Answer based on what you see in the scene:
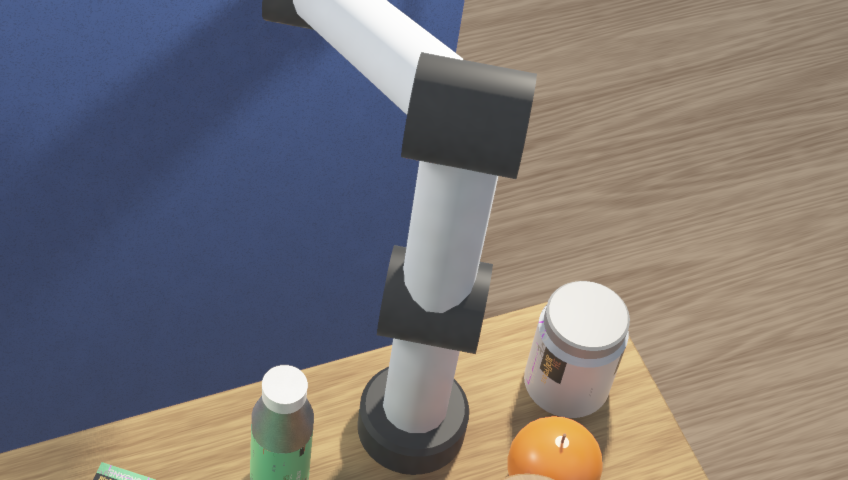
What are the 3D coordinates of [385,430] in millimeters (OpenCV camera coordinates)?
(-28, 139, 1152)

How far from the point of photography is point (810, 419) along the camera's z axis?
6.425 feet

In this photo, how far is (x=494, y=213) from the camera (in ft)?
6.910

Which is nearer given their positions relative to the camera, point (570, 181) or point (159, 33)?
point (159, 33)

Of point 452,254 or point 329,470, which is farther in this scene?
point 329,470

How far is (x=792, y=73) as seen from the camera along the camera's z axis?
2323 mm

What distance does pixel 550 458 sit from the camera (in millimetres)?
1121

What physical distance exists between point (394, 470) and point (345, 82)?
45.4cm

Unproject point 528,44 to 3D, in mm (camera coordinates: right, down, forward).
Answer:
(152, -284, 2304)

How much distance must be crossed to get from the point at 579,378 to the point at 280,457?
232mm

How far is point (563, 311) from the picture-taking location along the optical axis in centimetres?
115.6

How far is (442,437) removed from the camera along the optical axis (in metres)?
1.153

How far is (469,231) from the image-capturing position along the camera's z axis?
3.156 ft

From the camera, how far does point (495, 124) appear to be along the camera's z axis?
87.7cm

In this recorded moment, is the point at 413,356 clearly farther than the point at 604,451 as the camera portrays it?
No

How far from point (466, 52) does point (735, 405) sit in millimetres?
659

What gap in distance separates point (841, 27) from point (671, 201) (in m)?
0.467
